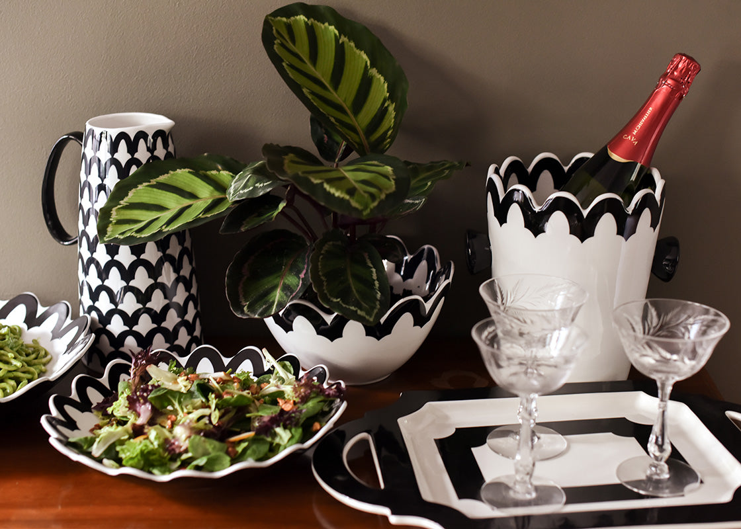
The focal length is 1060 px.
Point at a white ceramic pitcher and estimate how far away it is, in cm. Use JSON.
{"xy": [126, 272], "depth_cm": 110.6}
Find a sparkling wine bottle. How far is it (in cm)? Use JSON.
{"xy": [634, 141], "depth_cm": 109.2}
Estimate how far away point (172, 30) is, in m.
1.15
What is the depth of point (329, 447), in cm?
96.6
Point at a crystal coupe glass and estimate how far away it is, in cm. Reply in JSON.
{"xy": [666, 363], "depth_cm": 92.0}
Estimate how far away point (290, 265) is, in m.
1.06
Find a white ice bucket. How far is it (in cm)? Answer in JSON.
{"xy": [579, 246], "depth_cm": 103.9}
